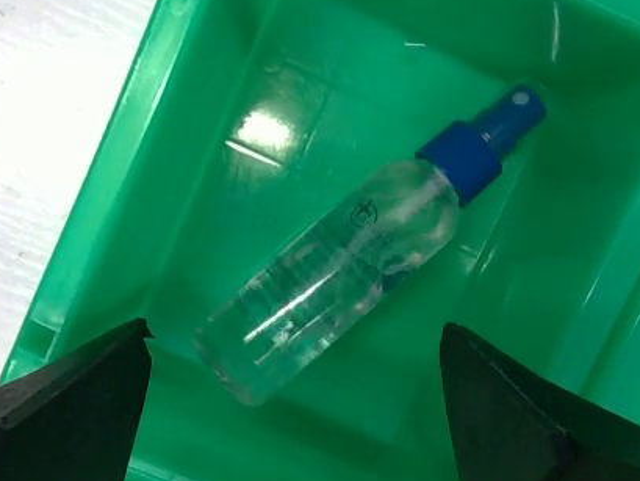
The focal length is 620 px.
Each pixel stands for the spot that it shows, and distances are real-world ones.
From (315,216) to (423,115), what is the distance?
0.163ft

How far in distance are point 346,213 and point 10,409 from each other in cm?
11.3

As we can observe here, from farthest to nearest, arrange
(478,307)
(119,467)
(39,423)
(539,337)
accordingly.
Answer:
(478,307) → (539,337) → (119,467) → (39,423)

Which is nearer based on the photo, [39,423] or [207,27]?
[39,423]

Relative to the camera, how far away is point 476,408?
0.379 ft

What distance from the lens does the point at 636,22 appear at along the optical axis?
0.436ft

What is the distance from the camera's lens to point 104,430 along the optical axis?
0.386ft

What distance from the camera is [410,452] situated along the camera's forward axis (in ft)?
0.633

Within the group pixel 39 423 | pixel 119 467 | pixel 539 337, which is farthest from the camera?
pixel 539 337

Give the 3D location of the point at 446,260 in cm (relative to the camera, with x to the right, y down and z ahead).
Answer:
(4.3, 0.7, 21.1)

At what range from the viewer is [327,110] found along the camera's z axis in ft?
0.679

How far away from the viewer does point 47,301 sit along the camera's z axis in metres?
0.133

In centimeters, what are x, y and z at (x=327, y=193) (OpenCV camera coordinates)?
(0.3, -1.6, 20.9)

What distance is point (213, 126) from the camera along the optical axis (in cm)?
18.9

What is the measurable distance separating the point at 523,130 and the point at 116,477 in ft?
0.492

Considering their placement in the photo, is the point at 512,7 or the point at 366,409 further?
the point at 366,409

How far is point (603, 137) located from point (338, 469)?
0.129m

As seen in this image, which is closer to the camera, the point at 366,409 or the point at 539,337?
the point at 539,337

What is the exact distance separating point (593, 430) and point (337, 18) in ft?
0.514

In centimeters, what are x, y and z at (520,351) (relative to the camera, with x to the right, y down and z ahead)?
(5.1, 2.8, 15.4)

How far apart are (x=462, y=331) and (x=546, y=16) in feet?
0.247

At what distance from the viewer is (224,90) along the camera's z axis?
0.182 metres

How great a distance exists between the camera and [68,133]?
20.8cm
